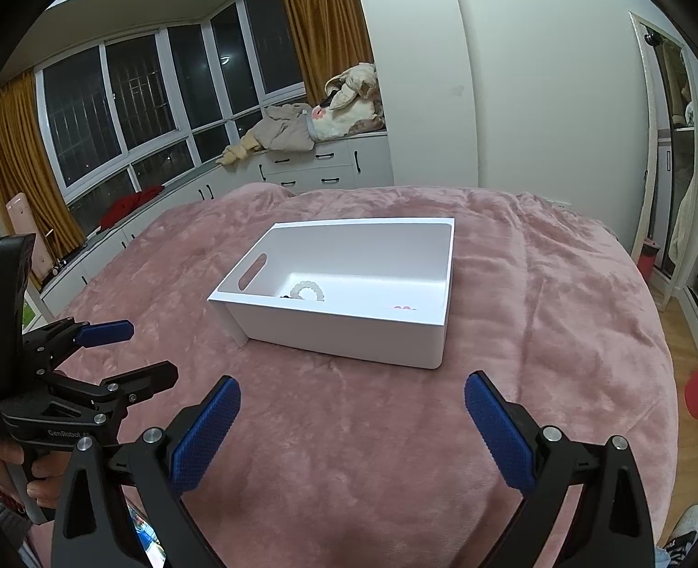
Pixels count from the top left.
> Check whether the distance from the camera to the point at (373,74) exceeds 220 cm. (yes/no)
No
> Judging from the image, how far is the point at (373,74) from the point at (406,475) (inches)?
~61.6 in
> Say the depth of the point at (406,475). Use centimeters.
~19.4 cm
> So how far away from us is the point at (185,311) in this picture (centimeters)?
~44.2 cm
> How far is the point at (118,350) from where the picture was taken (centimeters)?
~38.0 cm
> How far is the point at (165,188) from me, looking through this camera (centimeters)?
~172.1 cm
